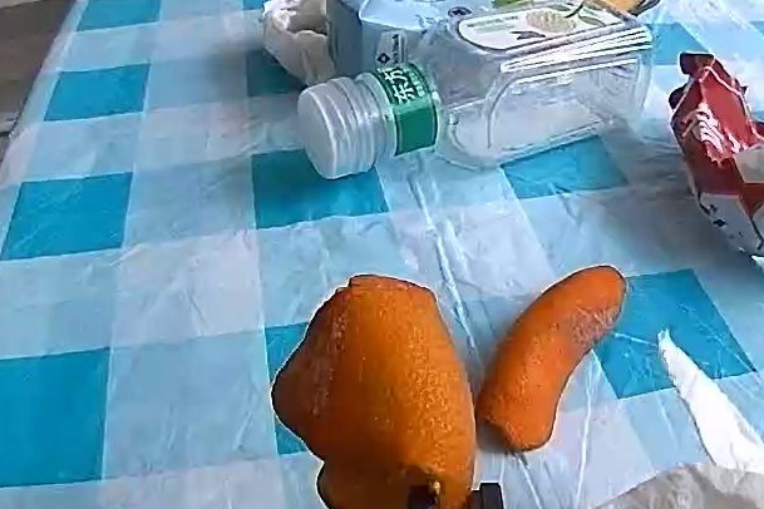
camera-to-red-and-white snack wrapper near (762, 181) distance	0.272 m
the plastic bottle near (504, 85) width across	0.066 m
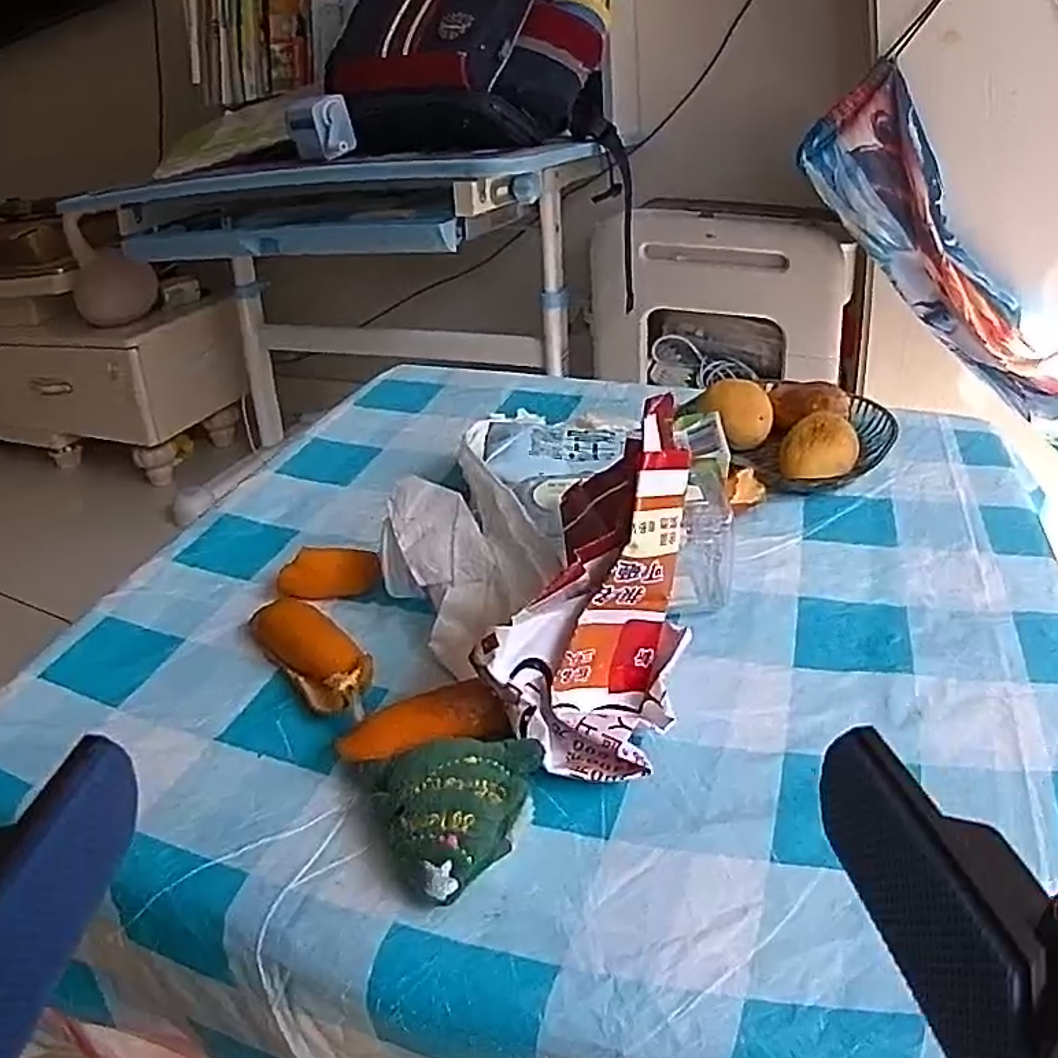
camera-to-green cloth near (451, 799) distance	0.263 m
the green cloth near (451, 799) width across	0.049 m
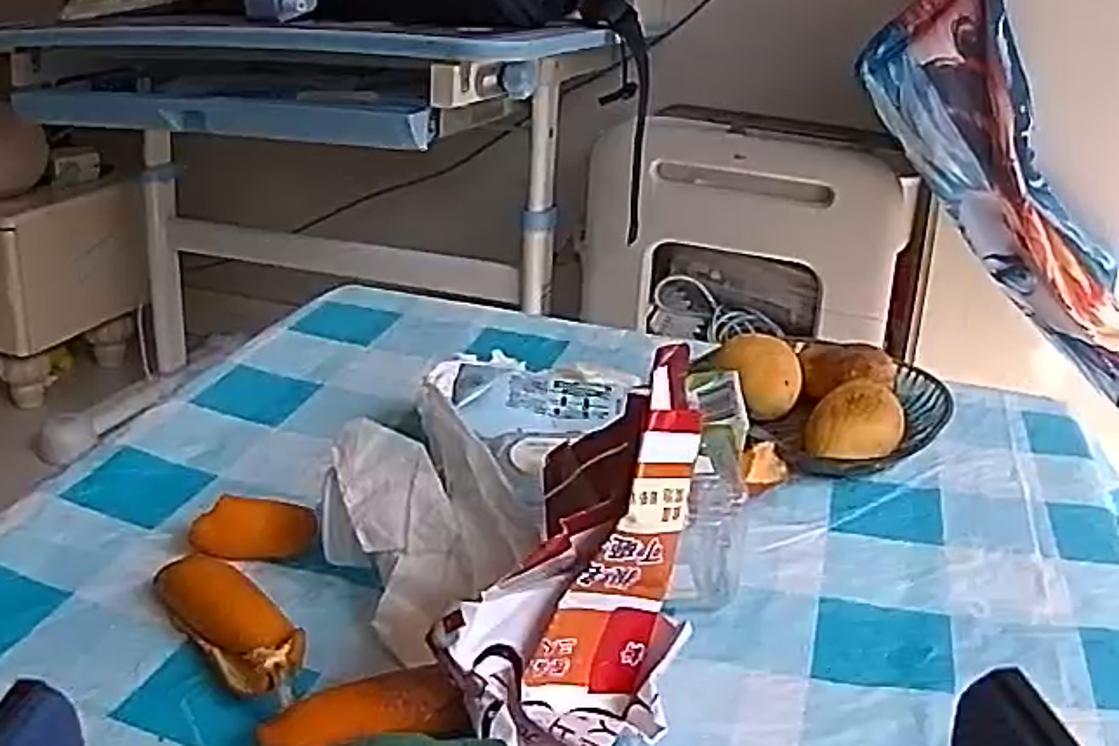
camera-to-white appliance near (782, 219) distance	1.123 m
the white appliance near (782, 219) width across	0.216 m
